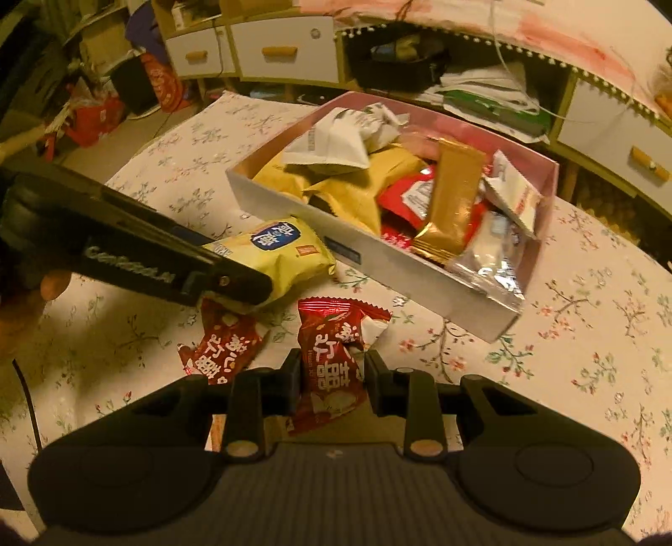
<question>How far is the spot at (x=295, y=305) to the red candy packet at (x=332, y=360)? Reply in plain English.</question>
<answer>The distance from the spot at (x=295, y=305) to the red candy packet at (x=332, y=360) is 9.9 cm.</answer>
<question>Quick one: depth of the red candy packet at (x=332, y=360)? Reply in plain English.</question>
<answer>Measured from the camera, the red candy packet at (x=332, y=360) is 12.6 cm away.</answer>
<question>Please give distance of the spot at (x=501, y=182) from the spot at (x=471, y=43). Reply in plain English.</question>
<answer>Measured point to point, the spot at (x=501, y=182) and the spot at (x=471, y=43) are 59.4 cm apart.</answer>
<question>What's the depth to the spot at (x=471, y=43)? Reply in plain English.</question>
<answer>The spot at (x=471, y=43) has a depth from the camera of 50.8 cm.</answer>
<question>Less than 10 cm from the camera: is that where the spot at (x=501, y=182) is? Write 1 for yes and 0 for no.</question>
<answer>0</answer>
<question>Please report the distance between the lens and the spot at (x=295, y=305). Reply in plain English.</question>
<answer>The distance from the camera to the spot at (x=295, y=305) is 22.0 cm.</answer>
